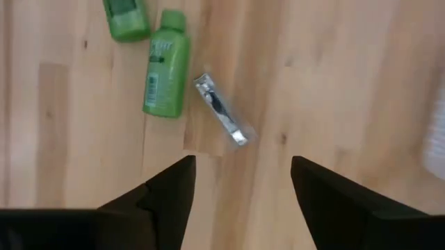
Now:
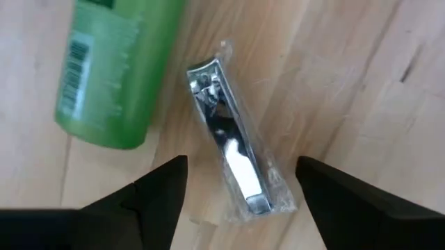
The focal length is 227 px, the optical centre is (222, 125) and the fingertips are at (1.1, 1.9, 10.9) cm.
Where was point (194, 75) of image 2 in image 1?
[196, 81]
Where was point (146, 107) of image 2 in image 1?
[180, 97]
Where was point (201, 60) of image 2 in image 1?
[199, 74]
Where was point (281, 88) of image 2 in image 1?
[237, 79]
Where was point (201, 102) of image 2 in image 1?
[201, 91]
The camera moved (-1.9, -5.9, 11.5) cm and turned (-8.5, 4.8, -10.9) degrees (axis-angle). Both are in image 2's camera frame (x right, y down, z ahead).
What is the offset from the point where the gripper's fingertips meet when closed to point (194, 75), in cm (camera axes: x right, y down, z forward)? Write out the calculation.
Match in image 1: (196, 81)
Lens distortion: small
Without the rotation = (196, 81) rotated by (8.5, -4.8, 10.9) degrees = (188, 38)
Disparity in y = 38 − 75 = -37 px
Pixels from centre = 38 − 125 = -87 px
Depth = (focal length × move down − pixels from centre × move ahead) / disparity = (227 × (-5.9) − (-87) × 11.5) / (-37) = (-1339.3 − (-1000.5)) / (-37) = -338.8 / (-37) = 9.2 cm
Right of the camera = (x − centre x) × depth / focal length = (194 − 222) × 9.2 / 227 = -1.1 cm
Down from the camera = (y − centre y) × depth / focal length = (75 − 125) × 9.2 / 227 = -2.0 cm
From the fingertips = (right, down, depth) − fingertips = (-1.1, -2.0, 9.2) − (1.1, 1.9, 10.9) = (-2.2, -3.9, -1.7) cm
Would closing now pinch that exact spot? no
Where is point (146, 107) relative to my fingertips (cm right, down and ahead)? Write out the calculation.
Match in image 1: (180, 97)
Lens distortion: small
Without the rotation = (180, 97) rotated by (8.5, -4.8, 10.9) degrees = (168, 51)
Disparity in y = 51 − 107 = -56 px
Pixels from centre = 51 − 125 = -74 px
Depth = (focal length × move down − pixels from centre × move ahead) / disparity = (227 × (-5.9) − (-74) × 11.5) / (-56) = (-1339.3 − (-851)) / (-56) = -488.3 / (-56) = 8.7 cm
Right of the camera = (x − centre x) × depth / focal length = (146 − 222) × 8.7 / 227 = -2.9 cm
Down from the camera = (y − centre y) × depth / focal length = (107 − 125) × 8.7 / 227 = -0.7 cm
From the fingertips = (right, down, depth) − fingertips = (-2.9, -0.7, 8.7) − (1.1, 1.9, 10.9) = (-4.0, -2.6, -2.2) cm
Would closing now pinch that exact spot? no
